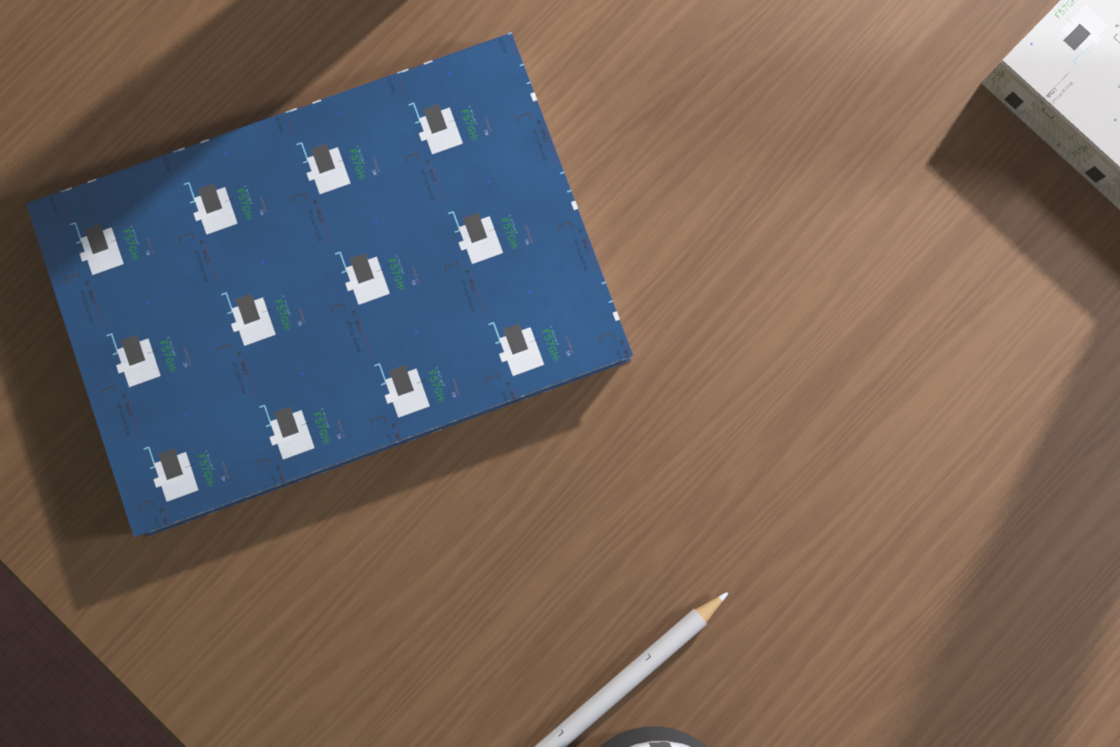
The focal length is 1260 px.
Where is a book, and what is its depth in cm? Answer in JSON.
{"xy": [326, 284], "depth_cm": 58.2}
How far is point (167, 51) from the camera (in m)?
0.615
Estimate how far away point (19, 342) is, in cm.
59.8
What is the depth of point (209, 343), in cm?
57.9
